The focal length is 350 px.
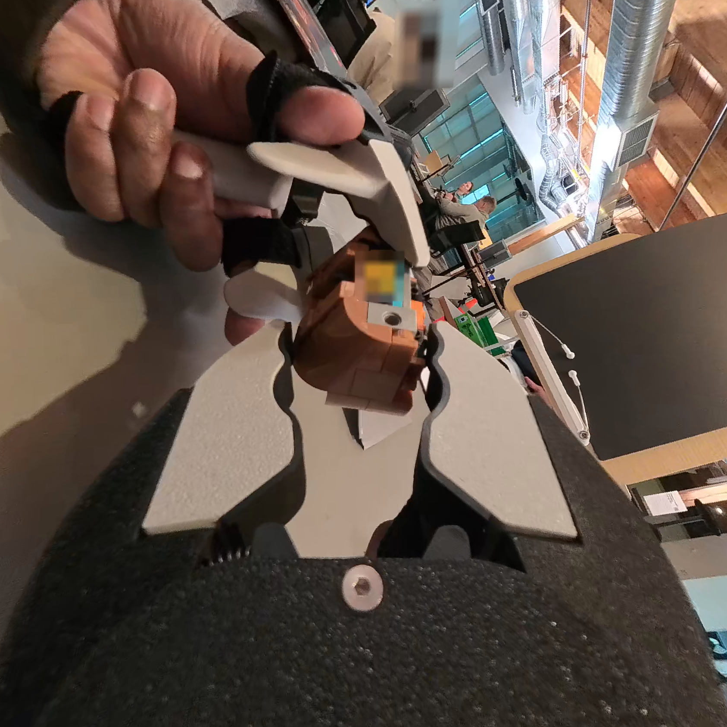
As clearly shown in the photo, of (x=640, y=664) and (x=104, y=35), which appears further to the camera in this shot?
(x=104, y=35)

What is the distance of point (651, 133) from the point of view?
3.479 meters

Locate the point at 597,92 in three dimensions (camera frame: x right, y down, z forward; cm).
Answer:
(322.2, -375.1, 457.6)

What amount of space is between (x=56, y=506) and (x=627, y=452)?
59.0 cm

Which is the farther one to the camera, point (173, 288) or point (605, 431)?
point (605, 431)

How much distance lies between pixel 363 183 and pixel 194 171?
0.234 ft

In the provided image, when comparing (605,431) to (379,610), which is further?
(605,431)

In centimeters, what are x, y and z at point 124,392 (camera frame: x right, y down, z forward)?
(-10.2, 1.2, 14.9)

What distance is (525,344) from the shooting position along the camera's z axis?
0.542 m

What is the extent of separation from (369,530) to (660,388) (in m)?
0.472

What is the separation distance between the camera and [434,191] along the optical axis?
15.069 ft

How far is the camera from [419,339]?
12.0 cm

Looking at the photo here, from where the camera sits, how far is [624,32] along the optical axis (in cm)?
262.5

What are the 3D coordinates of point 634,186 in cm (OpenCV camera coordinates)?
(387.7, -255.2, 483.3)

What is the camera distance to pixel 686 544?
16.756 ft

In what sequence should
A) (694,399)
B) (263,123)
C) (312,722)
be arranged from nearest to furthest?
(312,722) → (263,123) → (694,399)

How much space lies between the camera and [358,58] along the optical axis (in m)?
1.900

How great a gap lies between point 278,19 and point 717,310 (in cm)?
70.5

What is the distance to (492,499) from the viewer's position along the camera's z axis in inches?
2.69

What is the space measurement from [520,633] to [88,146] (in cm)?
18.3

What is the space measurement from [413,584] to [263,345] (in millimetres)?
78

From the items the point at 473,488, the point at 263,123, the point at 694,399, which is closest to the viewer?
the point at 473,488

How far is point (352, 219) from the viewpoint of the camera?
0.503 meters
